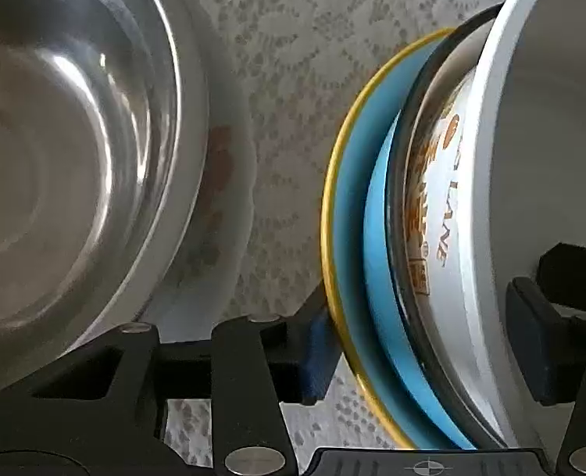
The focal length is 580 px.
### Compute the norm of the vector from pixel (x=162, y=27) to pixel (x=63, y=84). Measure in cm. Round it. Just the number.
6

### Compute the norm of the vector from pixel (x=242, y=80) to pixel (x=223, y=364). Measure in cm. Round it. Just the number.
16

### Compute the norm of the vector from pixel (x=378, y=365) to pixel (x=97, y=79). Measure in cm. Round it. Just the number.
15

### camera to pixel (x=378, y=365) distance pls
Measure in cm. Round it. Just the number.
11

